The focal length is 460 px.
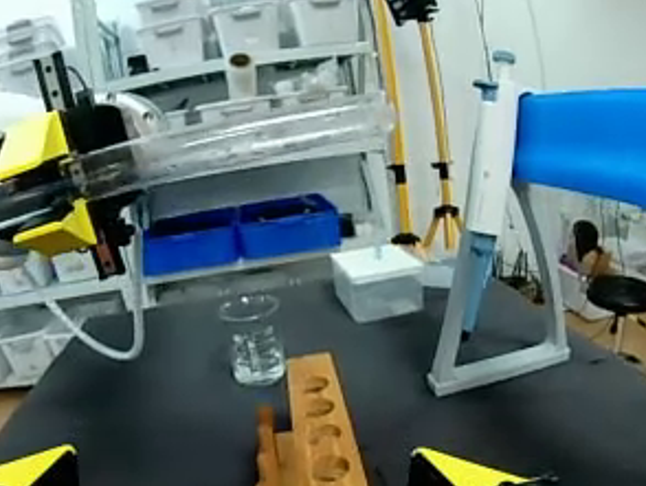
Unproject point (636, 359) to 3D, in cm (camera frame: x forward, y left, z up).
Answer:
(170.2, -144.5, -46.3)

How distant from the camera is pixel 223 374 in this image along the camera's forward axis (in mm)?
509

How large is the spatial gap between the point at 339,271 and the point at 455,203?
6.842 ft

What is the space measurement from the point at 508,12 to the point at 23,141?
2957 millimetres

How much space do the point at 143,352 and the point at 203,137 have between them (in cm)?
49.6

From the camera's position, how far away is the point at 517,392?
0.404 meters

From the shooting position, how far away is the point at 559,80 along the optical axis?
8.403 feet

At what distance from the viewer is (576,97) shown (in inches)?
10.56

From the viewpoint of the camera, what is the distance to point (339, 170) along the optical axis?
2459mm

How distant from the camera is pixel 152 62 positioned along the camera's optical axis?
1784mm

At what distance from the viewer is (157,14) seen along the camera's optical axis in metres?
1.740

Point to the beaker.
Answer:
(253, 339)

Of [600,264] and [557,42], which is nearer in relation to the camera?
[600,264]

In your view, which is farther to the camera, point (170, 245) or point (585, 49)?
point (585, 49)

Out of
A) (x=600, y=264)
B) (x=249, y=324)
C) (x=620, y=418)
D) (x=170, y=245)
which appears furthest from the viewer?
(x=600, y=264)

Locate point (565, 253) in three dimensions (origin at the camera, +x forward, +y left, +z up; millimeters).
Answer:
(2357, -1374, -26)

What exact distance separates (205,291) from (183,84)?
3.349ft

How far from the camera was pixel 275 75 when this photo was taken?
2.045 meters
